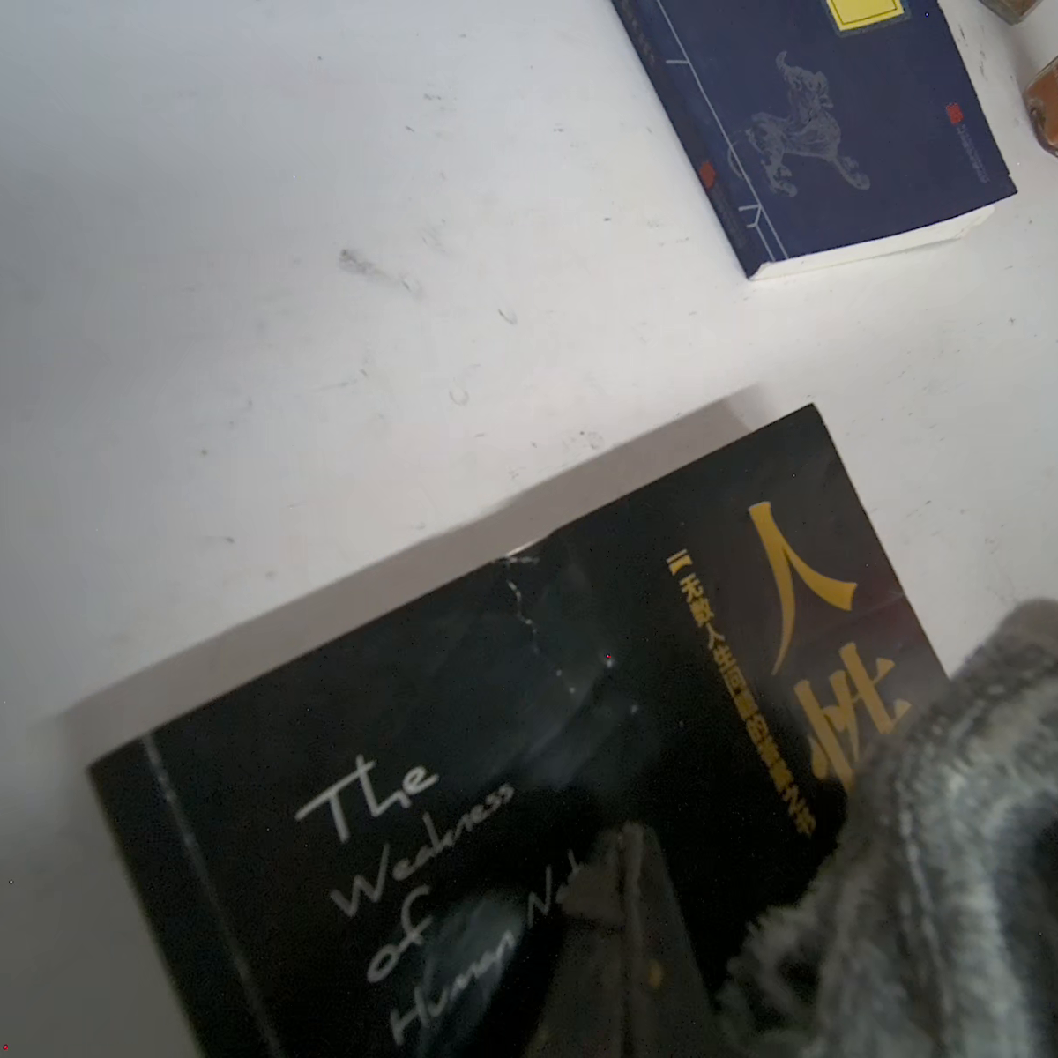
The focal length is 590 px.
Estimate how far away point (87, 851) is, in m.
0.081
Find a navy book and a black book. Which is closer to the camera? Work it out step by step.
Navy book: pixel (821, 100), depth ≈ 20.4 cm
Black book: pixel (667, 670), depth ≈ 11.5 cm
Depths: 11.5 < 20.4
Closer: black book
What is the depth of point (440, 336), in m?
0.125
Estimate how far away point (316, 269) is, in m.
0.117
